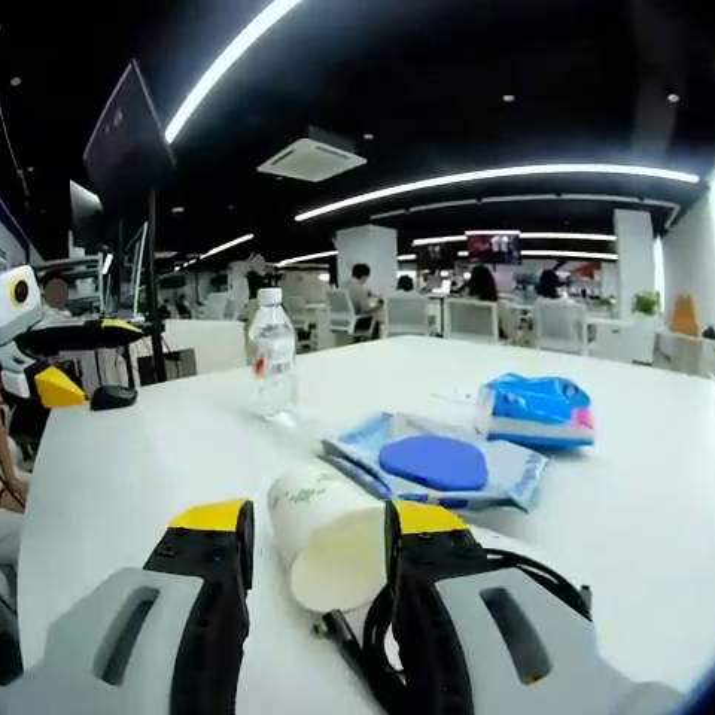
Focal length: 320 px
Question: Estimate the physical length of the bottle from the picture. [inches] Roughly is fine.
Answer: 7

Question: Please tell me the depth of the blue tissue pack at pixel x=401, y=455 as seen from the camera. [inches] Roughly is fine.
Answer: 11

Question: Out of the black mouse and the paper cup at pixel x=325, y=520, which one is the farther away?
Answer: black mouse

